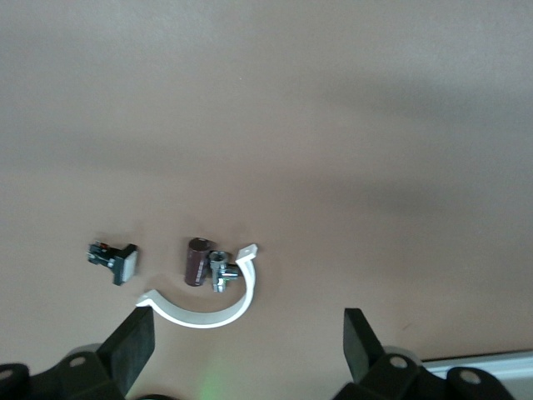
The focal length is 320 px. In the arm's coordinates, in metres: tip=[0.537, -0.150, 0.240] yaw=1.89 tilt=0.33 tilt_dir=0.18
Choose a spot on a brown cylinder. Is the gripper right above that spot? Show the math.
Brown cylinder: at (196, 260)
Where the gripper would land: (269, 173)
Gap right in the image ≈ -0.095 m
Gap up in the image ≈ -0.110 m
Image right, in the arm's axes = (cos(yaw), sin(yaw)) = (cos(1.89), sin(1.89)) = (-0.314, 0.949)
Image up, in the arm's axes = (-sin(yaw), cos(yaw)) = (-0.949, -0.314)
Move = gap right × image right + gap up × image up = -0.095 × (-0.314, 0.949) + (-0.110) × (-0.949, -0.314) = (0.134, -0.056) m
New position = tip + move = (0.537, -0.150) + (0.134, -0.056) = (0.671, -0.206) m
Length of the move = √(0.134² + (-0.056)²) = 0.145 m
Lined up (within 0.02 m)? 0.145 ≥ 0.02, so no
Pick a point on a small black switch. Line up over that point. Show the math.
Small black switch: at (117, 258)
Where the gripper would land: (269, 173)
Gap right in the image ≈ -0.202 m
Gap up in the image ≈ -0.108 m
Image right, in the arm's axes = (cos(yaw), sin(yaw)) = (cos(1.89), sin(1.89)) = (-0.314, 0.949)
Image up, in the arm's axes = (-sin(yaw), cos(yaw)) = (-0.949, -0.314)
Move = gap right × image right + gap up × image up = -0.202 × (-0.314, 0.949) + (-0.108) × (-0.949, -0.314) = (0.166, -0.158) m
New position = tip + move = (0.537, -0.150) + (0.166, -0.158) = (0.703, -0.308) m
Length of the move = √(0.166² + (-0.158)²) = 0.229 m
Already lined up (within 0.02 m)? 0.229 ≥ 0.02, so no
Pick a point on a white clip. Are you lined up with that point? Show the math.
White clip: at (206, 320)
Where the gripper would land: (269, 173)
Gap right in the image ≈ -0.099 m
Gap up in the image ≈ -0.230 m
Image right, in the arm's axes = (cos(yaw), sin(yaw)) = (cos(1.89), sin(1.89)) = (-0.314, 0.949)
Image up, in the arm's axes = (-sin(yaw), cos(yaw)) = (-0.949, -0.314)
Move = gap right × image right + gap up × image up = -0.099 × (-0.314, 0.949) + (-0.230) × (-0.949, -0.314) = (0.249, -0.022) m
New position = tip + move = (0.537, -0.150) + (0.249, -0.022) = (0.786, -0.172) m
Length of the move = √(0.249² + (-0.022)²) = 0.250 m
Lined up (within 0.02 m)? 0.250 ≥ 0.02, so no
